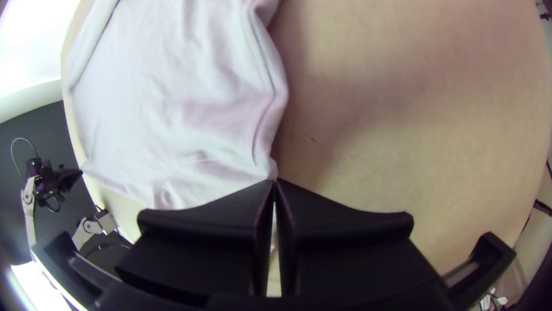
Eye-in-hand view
distance from camera to the t-shirt at x=190, y=126: 156 mm.
which farther the point at x=109, y=108 or the point at x=413, y=115: The point at x=109, y=108.
the point at x=149, y=48 distance from lens: 164 mm.
